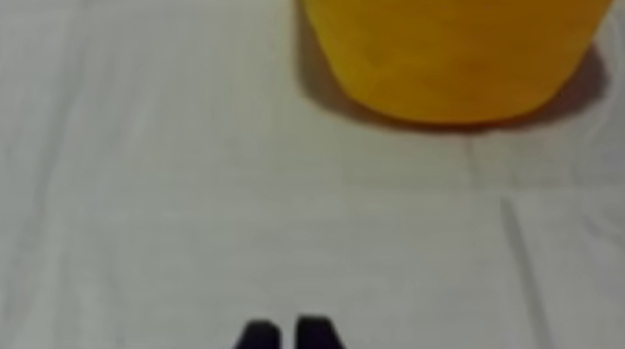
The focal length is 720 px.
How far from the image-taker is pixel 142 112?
38.7 cm

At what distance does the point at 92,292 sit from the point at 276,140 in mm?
123

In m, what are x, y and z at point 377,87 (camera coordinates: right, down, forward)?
(0.033, -0.044, 0.359)

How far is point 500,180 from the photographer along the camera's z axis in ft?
1.145

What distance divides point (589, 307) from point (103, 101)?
279 mm

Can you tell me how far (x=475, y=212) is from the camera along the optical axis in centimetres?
33.7

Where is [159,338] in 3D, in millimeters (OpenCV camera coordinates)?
(-65, 69, 293)

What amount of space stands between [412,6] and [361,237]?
0.107 m

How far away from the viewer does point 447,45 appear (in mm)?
323

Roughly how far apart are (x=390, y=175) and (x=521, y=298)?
0.091 meters

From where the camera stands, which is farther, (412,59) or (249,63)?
(249,63)

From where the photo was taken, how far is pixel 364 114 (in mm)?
383

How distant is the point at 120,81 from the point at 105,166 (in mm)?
68

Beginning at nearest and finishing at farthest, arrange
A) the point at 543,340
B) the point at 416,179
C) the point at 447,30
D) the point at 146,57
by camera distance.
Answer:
the point at 543,340
the point at 447,30
the point at 416,179
the point at 146,57

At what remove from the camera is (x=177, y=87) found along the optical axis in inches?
15.80

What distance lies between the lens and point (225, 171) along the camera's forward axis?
1.169 ft

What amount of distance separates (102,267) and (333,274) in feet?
0.349

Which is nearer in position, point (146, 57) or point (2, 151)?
point (2, 151)

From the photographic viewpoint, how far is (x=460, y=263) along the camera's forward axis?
1.040ft

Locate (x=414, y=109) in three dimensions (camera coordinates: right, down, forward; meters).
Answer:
(0.052, -0.034, 0.363)

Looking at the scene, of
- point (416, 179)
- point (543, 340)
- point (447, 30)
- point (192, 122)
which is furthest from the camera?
point (192, 122)

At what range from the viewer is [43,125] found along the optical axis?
0.384m

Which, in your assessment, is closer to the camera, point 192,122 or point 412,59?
point 412,59
